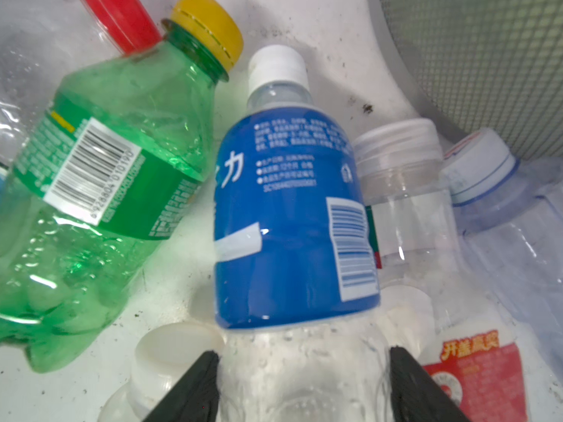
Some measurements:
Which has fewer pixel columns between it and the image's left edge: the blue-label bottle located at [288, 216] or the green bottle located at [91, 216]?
The green bottle
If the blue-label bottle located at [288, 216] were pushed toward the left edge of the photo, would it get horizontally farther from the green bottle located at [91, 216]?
No
